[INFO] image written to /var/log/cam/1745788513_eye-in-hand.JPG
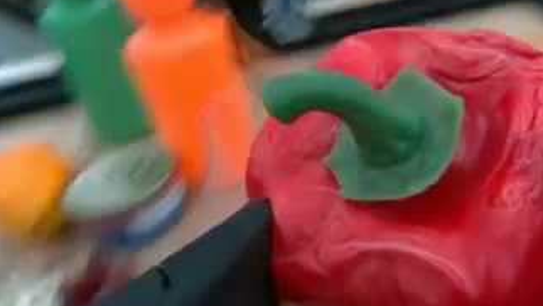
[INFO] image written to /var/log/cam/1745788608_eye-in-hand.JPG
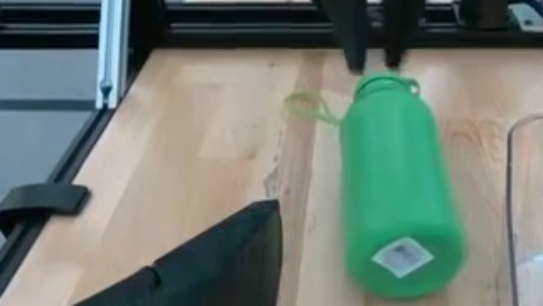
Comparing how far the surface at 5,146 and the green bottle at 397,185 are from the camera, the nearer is the green bottle at 397,185.
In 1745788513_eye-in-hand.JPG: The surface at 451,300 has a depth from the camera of 0.081 m.
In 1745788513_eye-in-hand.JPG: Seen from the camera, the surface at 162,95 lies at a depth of 0.430 m.
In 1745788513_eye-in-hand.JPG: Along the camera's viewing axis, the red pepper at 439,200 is 0.089 m out.
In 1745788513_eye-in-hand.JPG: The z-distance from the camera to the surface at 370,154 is 0.091 m.
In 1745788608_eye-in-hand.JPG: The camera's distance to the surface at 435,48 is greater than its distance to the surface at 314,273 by 0.200 m.
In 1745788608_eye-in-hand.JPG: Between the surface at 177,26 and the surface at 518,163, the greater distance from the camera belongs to the surface at 177,26.
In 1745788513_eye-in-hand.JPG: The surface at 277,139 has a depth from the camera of 0.110 m.
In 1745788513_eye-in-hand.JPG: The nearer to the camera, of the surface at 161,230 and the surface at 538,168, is the surface at 538,168.
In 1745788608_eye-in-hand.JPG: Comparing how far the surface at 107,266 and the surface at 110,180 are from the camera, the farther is the surface at 110,180.
